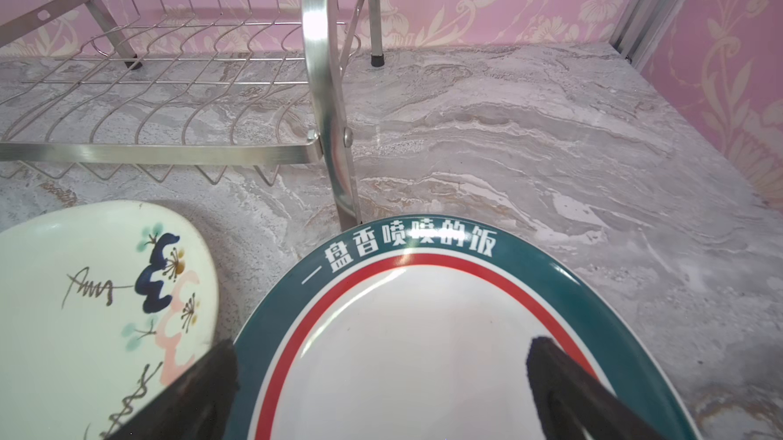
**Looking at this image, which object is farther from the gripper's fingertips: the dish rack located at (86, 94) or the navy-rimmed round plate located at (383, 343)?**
dish rack

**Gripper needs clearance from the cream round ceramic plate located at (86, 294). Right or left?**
right

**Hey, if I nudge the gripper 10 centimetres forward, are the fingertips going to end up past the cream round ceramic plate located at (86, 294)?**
Yep

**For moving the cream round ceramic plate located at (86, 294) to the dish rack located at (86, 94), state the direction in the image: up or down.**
up

